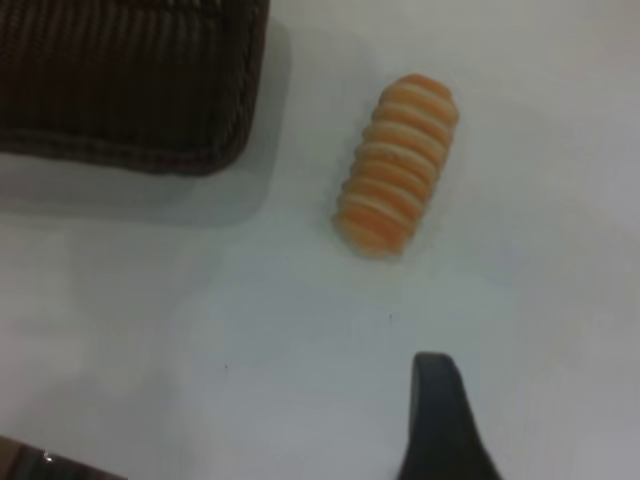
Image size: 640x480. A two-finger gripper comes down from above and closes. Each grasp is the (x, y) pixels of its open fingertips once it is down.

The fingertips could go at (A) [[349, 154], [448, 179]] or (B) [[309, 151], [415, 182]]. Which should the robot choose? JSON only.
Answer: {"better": "A", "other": "finger_hits_object"}

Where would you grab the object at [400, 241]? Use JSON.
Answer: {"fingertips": [[344, 152], [451, 187]]}

